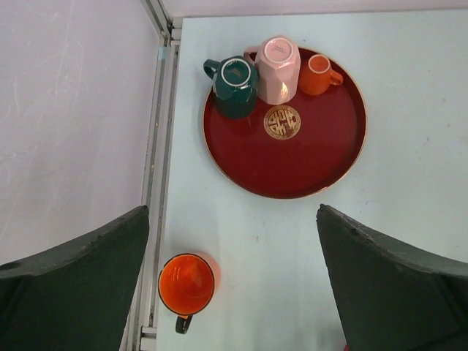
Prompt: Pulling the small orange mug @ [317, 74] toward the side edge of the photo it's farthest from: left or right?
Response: left

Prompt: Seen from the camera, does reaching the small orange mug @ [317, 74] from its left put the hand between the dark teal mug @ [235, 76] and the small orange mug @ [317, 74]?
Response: yes

